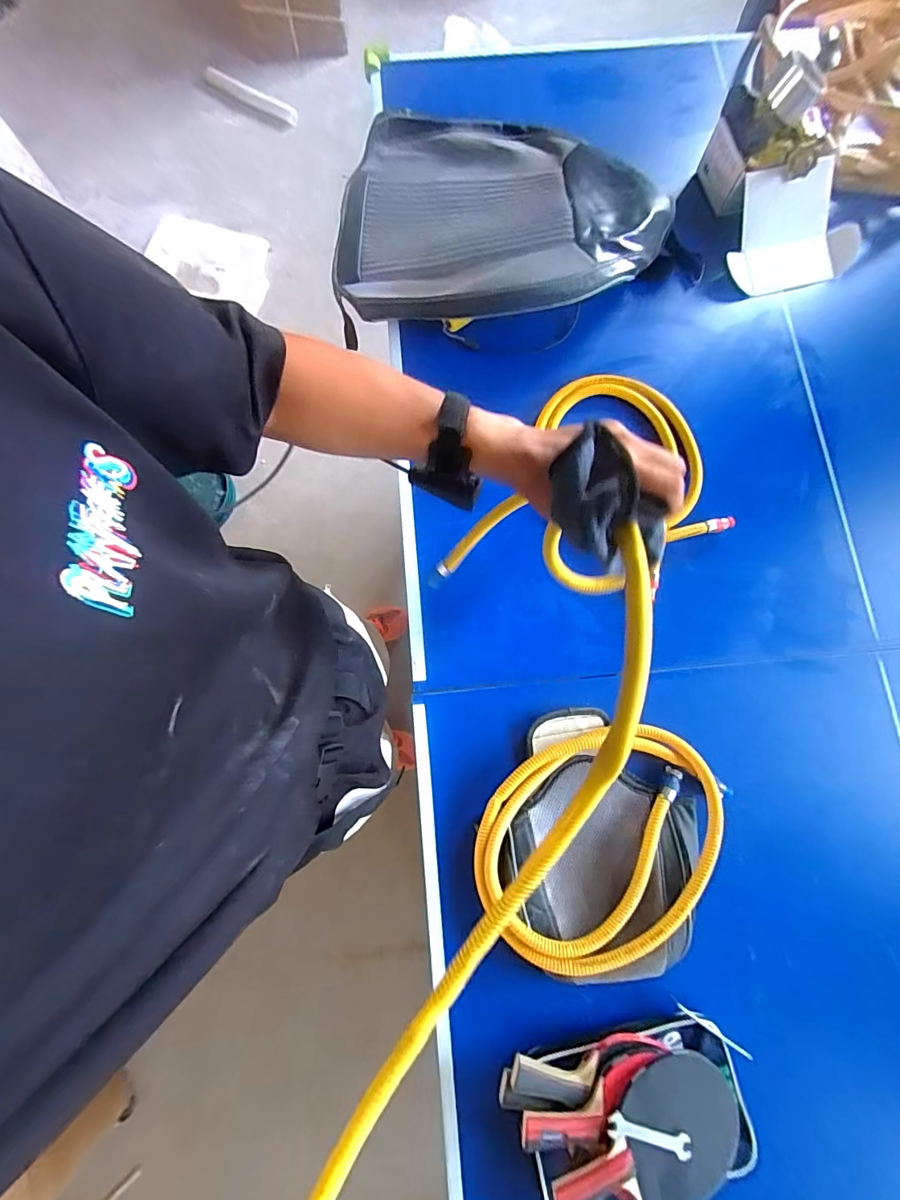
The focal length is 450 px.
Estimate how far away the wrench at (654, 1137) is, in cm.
53.2
